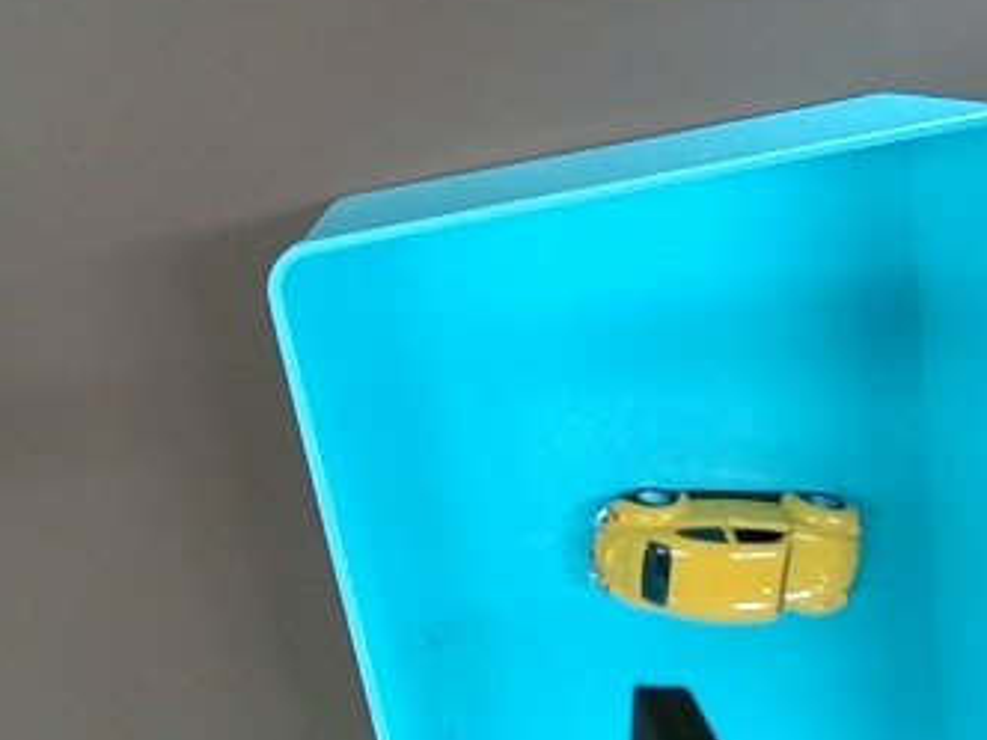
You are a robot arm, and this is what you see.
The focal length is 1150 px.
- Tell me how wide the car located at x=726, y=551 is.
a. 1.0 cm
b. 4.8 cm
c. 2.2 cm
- b
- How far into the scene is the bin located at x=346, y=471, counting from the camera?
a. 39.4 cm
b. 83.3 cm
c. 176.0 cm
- a
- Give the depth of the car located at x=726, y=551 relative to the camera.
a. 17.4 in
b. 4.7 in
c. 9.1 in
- a
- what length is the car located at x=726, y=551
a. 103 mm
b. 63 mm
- a
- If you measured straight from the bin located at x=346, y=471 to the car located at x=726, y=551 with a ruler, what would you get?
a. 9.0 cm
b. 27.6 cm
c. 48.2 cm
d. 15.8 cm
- d
